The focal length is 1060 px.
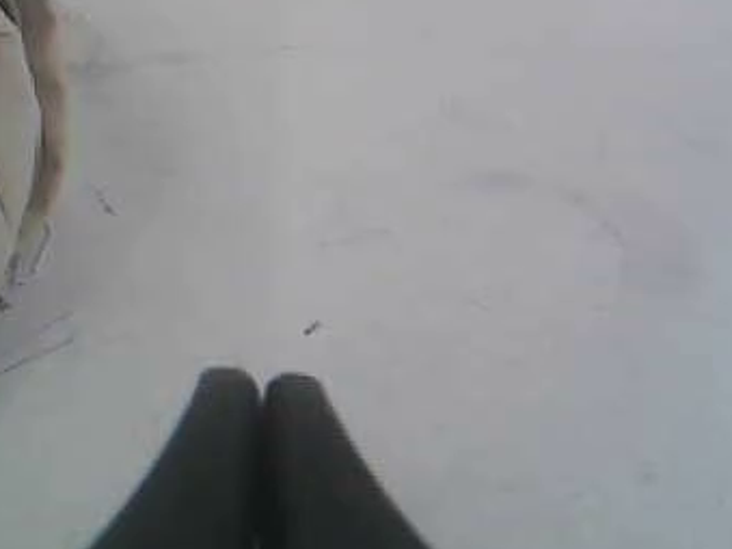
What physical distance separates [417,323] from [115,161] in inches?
5.91

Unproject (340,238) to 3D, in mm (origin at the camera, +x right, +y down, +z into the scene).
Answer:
(-10, -13, 394)

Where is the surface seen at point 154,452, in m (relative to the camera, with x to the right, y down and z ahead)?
(-0.063, 0.053, 0.319)

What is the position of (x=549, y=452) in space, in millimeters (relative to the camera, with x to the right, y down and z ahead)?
(52, 51, 323)

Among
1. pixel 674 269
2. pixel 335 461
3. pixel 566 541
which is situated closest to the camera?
pixel 335 461

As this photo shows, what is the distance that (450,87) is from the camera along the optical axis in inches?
18.62

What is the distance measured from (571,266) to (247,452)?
0.983 ft

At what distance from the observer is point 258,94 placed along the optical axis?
46.9cm

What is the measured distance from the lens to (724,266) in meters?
0.386

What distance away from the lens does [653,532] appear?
30.4 cm

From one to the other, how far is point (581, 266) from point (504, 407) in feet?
0.242

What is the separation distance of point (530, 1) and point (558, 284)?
0.210 meters

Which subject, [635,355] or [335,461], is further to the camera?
[635,355]

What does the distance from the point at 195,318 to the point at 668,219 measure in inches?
6.98

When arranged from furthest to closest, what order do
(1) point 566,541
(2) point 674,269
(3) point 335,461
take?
(2) point 674,269 → (1) point 566,541 → (3) point 335,461

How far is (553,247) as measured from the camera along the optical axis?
0.393 m

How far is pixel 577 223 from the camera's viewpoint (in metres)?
0.404

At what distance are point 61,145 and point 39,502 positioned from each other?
139mm

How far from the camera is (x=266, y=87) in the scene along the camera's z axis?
0.472 meters

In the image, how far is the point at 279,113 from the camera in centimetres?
45.7

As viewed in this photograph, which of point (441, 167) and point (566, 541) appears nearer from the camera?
point (566, 541)

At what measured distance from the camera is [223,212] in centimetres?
40.4
